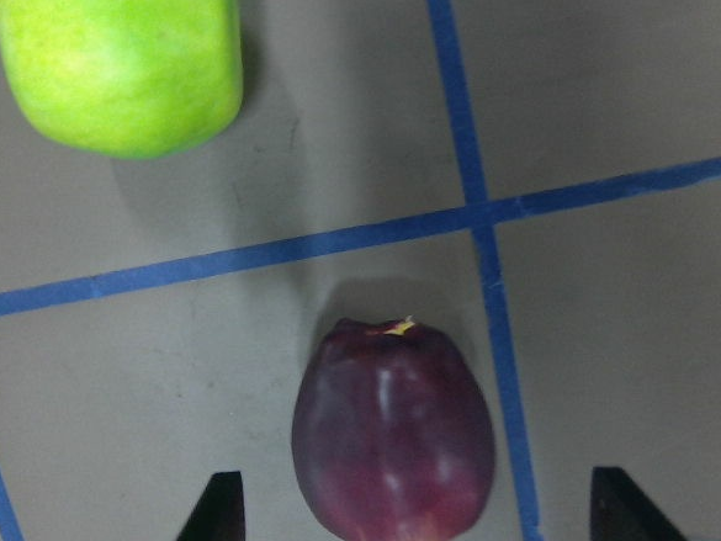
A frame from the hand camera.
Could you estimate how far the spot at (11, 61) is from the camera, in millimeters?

Depth: 164 millimeters.

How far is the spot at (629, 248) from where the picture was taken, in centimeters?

The camera is 24.9 centimeters from the spot at (629, 248).

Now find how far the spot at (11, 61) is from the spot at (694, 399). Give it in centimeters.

The distance is about 29.8 centimeters.

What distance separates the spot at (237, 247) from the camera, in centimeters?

Somewhere near 24.6 centimeters.

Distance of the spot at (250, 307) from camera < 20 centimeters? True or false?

false

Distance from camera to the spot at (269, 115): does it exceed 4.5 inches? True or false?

true

